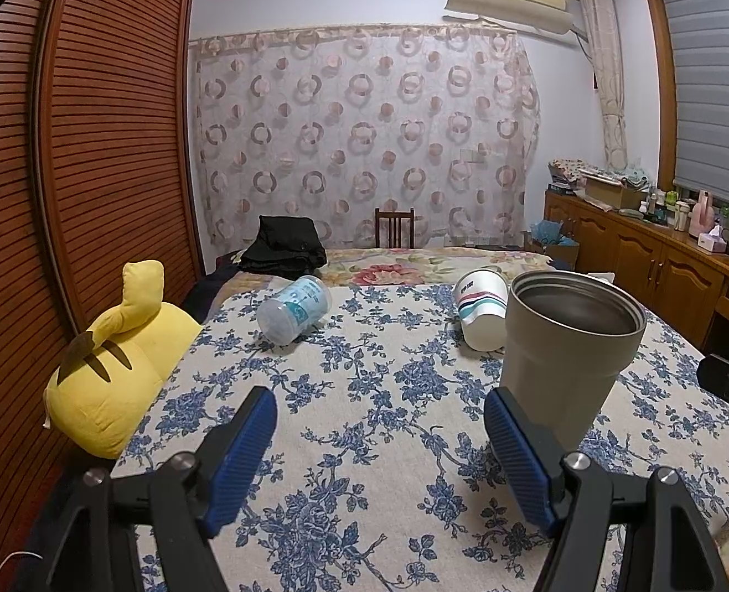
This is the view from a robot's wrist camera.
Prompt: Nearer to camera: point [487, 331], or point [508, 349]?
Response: point [508, 349]

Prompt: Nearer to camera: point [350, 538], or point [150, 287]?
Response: point [350, 538]

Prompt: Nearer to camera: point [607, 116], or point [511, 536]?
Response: point [511, 536]

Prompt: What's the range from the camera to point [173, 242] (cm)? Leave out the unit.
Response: 106.7

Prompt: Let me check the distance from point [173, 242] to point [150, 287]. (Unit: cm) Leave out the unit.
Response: 58.5

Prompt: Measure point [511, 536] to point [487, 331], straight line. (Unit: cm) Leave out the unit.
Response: 21.5

